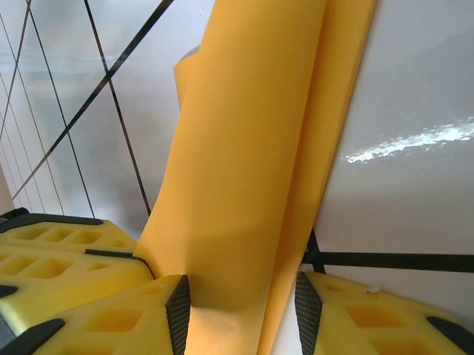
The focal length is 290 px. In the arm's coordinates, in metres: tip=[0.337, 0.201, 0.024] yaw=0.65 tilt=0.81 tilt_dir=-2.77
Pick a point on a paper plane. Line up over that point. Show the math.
Paper plane: pixel (252, 148)
Going straight down, the gripper lands at: (243, 288)
Error right in the image: about 0.004 m
Error up in the image: about 0.046 m
Image right, in the arm's axes = (cos(yaw), sin(yaw)) = (cos(0.65), sin(0.65)) = (0.796, 0.605)
Image up, in the arm's axes = (-sin(yaw), cos(yaw)) = (-0.605, 0.796)
Move = error right * image right + error up * image up = 0.004 * (0.796, 0.605) + 0.046 * (-0.605, 0.796) = (-0.025, 0.039) m
New position = tip + move = (0.337, 0.201) + (-0.025, 0.039) = (0.312, 0.240) m
Distance to move = sqrt((-0.025)^2 + 0.039^2) = 0.046 m
Lined up before the move (within 0.02 m)? 0.046 >= 0.02, so no
